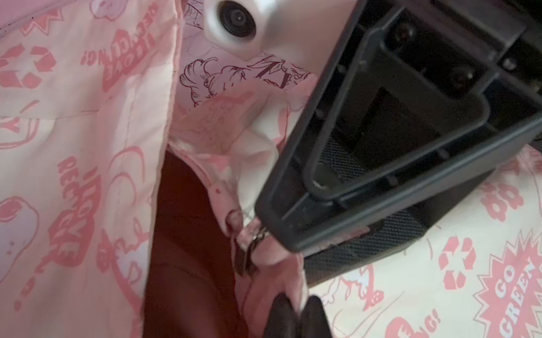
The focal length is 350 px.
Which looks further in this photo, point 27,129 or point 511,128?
point 27,129

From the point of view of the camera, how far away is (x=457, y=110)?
10.3cm

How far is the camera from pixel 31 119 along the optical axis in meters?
0.197

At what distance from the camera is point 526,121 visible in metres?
0.098

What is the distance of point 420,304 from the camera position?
8.54 inches

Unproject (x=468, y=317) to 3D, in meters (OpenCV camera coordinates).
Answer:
(0.120, 0.083, 0.218)

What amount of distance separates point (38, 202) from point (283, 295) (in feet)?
0.473

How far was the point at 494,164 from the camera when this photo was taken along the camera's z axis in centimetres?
10.5

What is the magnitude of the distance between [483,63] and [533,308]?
0.654 ft

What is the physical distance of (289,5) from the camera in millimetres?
145

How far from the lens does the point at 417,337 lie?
0.211 meters

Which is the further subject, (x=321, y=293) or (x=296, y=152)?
(x=321, y=293)

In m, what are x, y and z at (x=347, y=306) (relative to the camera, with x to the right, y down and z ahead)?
(0.044, 0.071, 0.210)

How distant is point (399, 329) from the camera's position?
8.30 inches

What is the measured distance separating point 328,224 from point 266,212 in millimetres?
17

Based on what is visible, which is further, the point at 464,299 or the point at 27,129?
the point at 464,299
